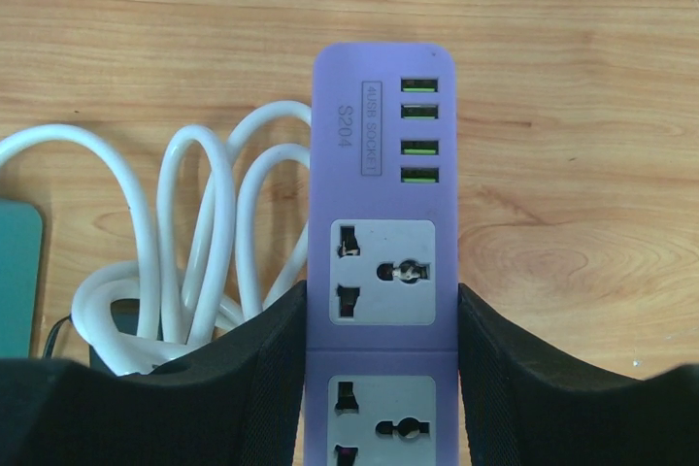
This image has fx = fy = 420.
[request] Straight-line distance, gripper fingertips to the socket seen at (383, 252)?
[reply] 3 cm
